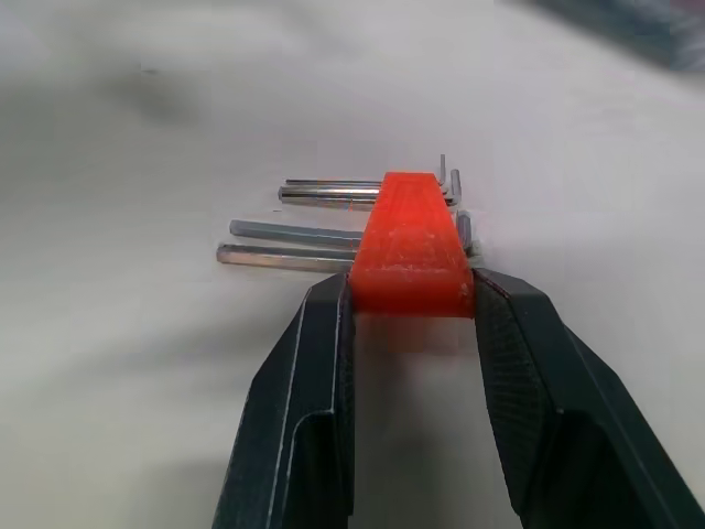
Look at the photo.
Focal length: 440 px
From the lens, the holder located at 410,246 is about 97 millimeters away.
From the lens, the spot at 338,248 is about 122 millimeters away.
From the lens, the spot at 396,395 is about 96 millimeters away.
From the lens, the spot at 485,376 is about 81 millimeters away.
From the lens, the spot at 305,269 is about 120 millimeters away.
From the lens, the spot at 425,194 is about 117 millimeters away.
